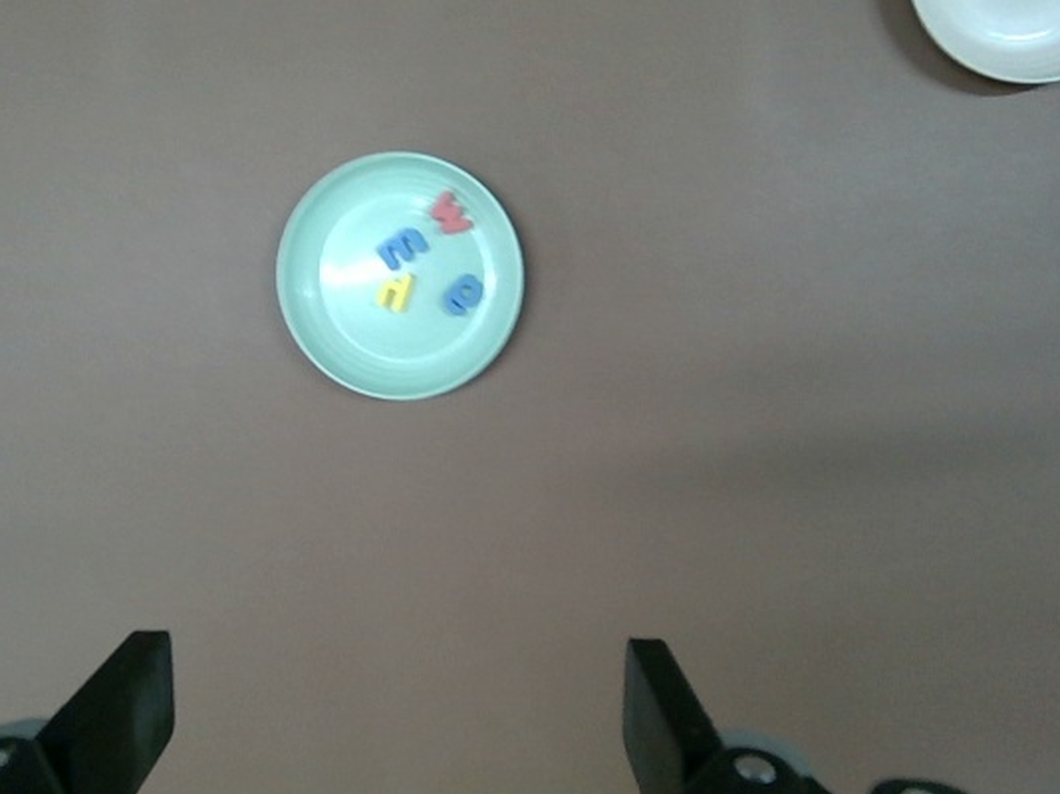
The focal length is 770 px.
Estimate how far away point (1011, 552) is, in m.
0.65
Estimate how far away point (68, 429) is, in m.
0.69
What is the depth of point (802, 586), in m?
0.66
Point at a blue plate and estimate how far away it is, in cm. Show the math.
Location: (399, 257)
Opposite edges: (276, 275), (523, 275)
Size in the image = 523 - 276 = 247 px
True size: about 20.2 cm
Depth = focal length * true size / size in the image = 770 * 20.2 / 247 = 63.0 cm
